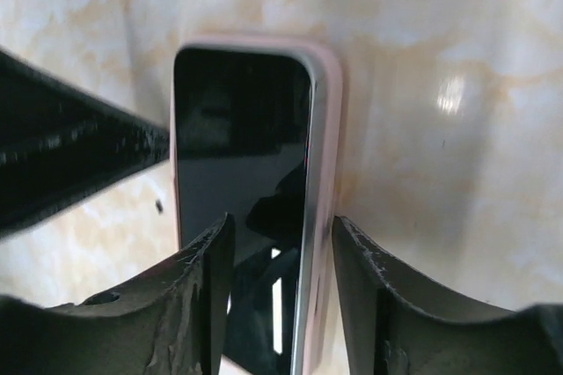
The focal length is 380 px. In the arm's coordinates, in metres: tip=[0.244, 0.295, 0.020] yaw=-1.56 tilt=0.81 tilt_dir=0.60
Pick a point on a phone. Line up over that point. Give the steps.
Phone: at (258, 83)
Going straight down, the gripper lands at: (285, 225)
Offset right in the image ≈ -0.006 m
Offset up in the image ≈ 0.054 m
Image right, in the arm's axes = (cos(yaw), sin(yaw)) = (cos(-1.56), sin(-1.56)) = (0.011, -1.000)
Image up, in the arm's axes = (-sin(yaw), cos(yaw)) = (1.000, 0.011)
Move = offset right · image right + offset up · image up = -0.006 · (0.011, -1.000) + 0.054 · (1.000, 0.011) = (0.054, 0.007) m
Target = tip + move = (0.244, 0.295) + (0.054, 0.007) = (0.298, 0.302) m
Distance to move = √(0.054² + 0.007²) = 0.054 m
Lined up before the move (within 0.02 m)? 0.054 ≥ 0.02, so no
